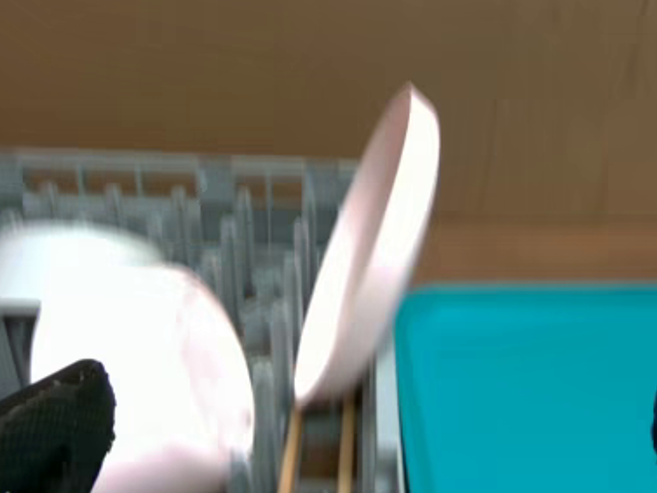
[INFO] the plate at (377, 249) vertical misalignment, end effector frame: 2 in down
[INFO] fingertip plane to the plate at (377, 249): 5 in
